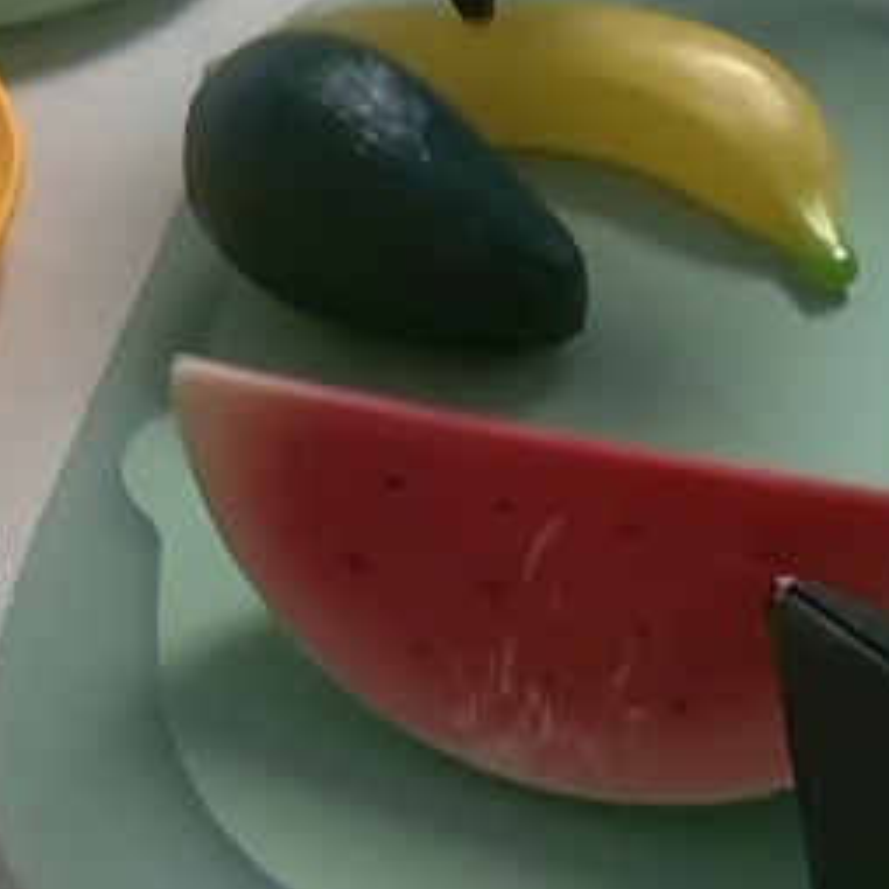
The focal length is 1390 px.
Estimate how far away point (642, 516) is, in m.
0.198
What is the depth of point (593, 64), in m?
0.335
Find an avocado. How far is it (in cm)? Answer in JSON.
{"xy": [348, 190], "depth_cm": 28.5}
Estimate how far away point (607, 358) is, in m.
0.303
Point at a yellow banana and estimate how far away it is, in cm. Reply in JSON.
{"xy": [659, 96], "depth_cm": 33.0}
